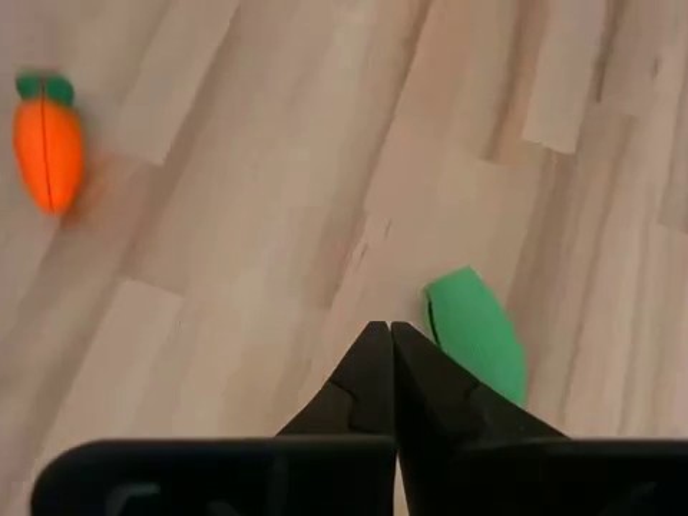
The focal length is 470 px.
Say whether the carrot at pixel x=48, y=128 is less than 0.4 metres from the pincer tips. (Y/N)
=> Y
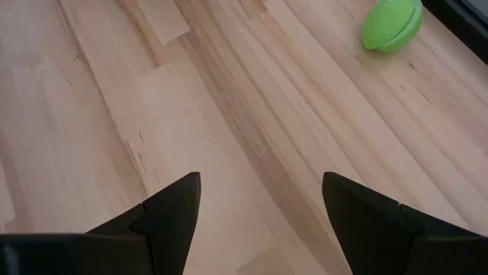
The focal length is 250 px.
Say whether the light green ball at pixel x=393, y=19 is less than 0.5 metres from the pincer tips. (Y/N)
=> Y
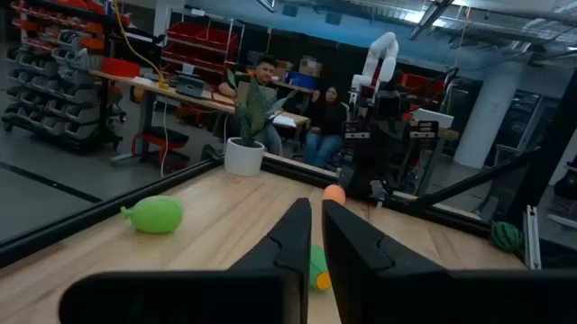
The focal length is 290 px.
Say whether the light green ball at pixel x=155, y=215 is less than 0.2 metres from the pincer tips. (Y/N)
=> N
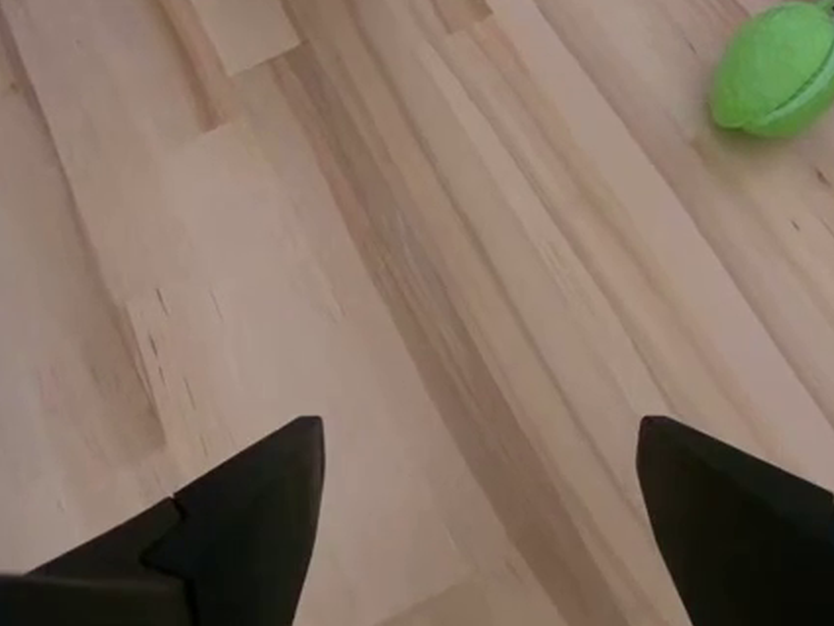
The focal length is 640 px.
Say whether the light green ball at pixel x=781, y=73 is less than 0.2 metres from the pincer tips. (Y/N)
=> N
